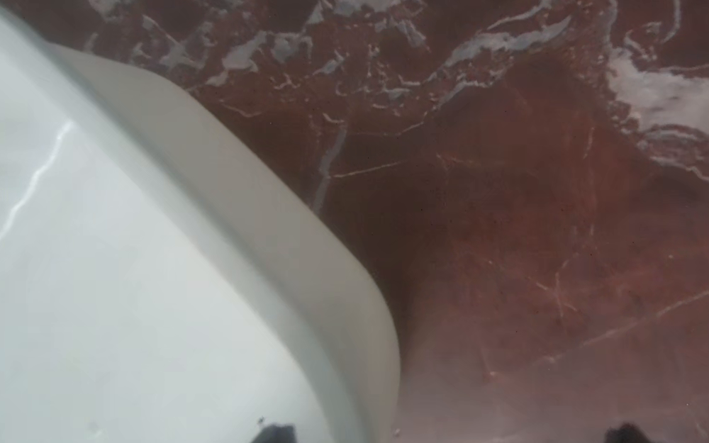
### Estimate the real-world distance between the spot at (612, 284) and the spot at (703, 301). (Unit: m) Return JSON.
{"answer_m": 0.026}

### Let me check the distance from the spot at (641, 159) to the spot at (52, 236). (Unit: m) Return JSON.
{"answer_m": 0.200}

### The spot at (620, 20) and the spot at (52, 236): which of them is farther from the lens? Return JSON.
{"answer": "spot at (52, 236)"}

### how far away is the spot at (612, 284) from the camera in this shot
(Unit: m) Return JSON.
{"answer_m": 0.130}

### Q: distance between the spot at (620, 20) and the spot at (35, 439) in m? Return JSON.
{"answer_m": 0.246}

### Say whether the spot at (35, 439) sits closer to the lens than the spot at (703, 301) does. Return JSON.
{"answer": false}

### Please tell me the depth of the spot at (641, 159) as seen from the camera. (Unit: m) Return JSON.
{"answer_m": 0.121}

